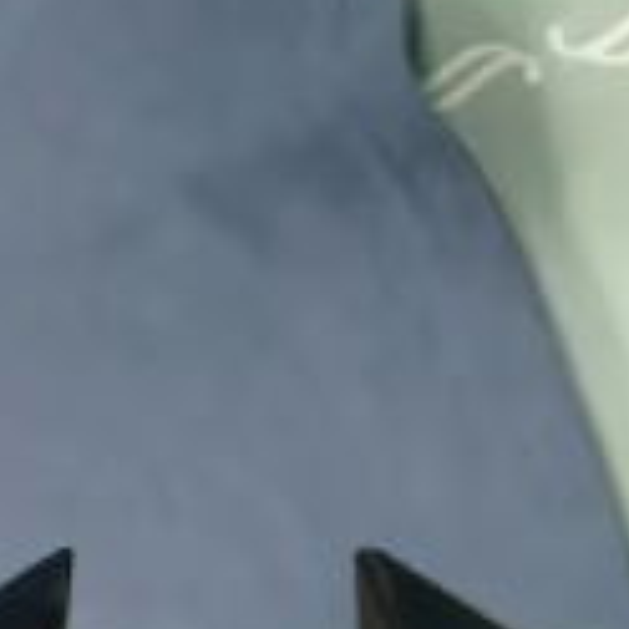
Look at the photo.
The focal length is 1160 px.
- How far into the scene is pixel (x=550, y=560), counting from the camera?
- Its depth is about 0.241 m.
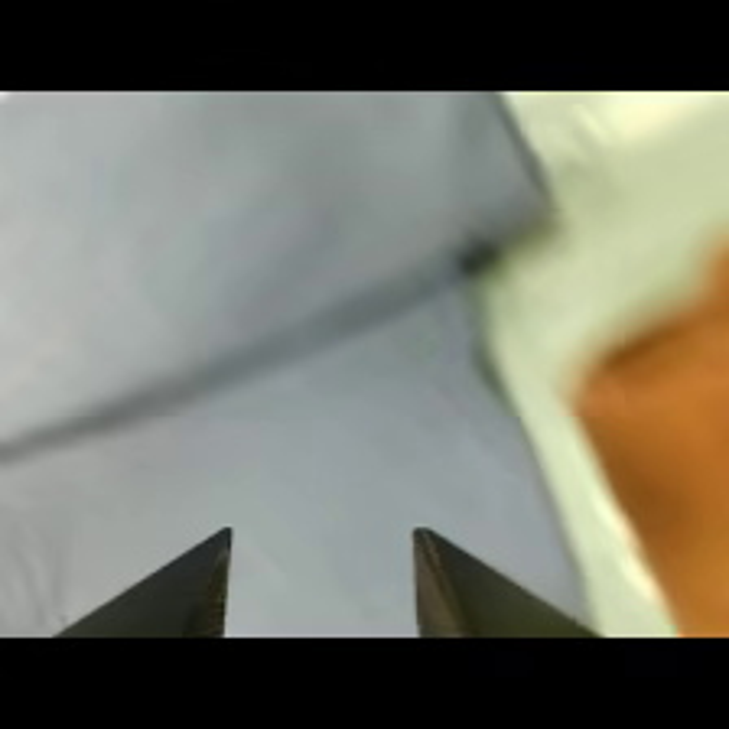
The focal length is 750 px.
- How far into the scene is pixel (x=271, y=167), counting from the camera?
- Its depth is about 0.266 m.
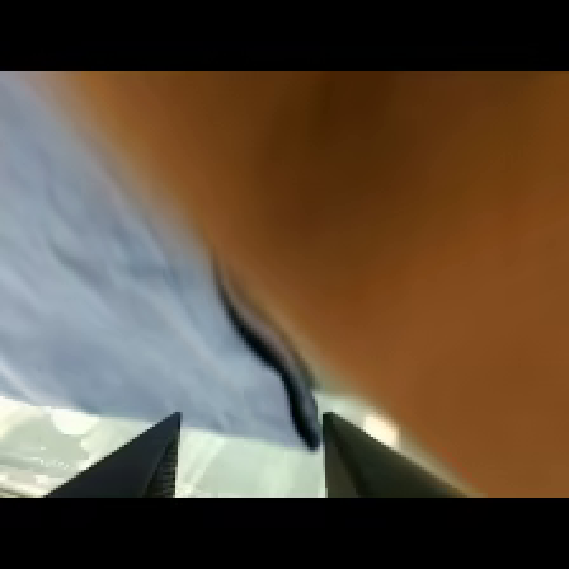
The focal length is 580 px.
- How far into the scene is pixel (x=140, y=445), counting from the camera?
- Its depth is about 0.161 m.
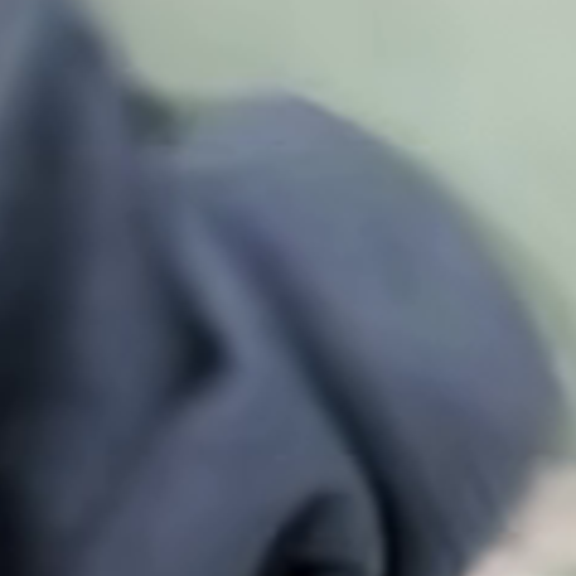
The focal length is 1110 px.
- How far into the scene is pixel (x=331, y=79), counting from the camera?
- Its depth is about 0.154 m.
